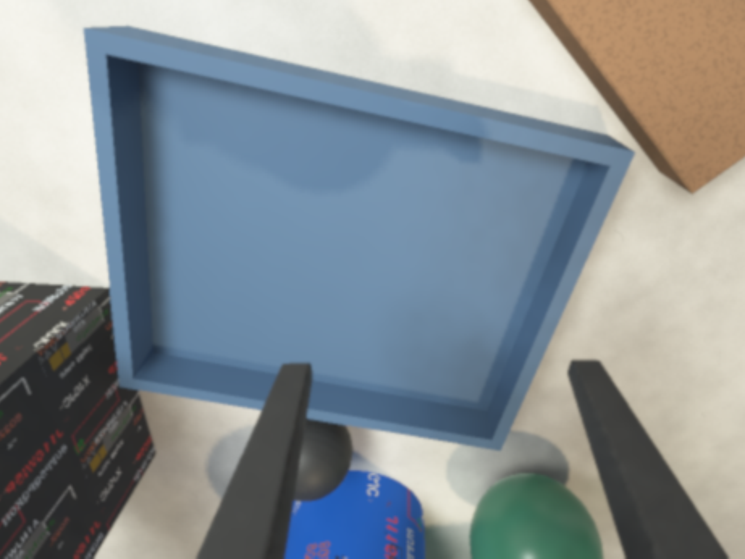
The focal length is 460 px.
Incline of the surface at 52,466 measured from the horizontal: 90 deg
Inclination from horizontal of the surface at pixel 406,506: 88 deg
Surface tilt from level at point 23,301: 90 deg
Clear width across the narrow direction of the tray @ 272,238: 13.6 cm
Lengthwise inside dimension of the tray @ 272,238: 16.5 cm
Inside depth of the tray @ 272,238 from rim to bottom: 1.8 cm
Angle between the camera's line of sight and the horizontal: 58 deg
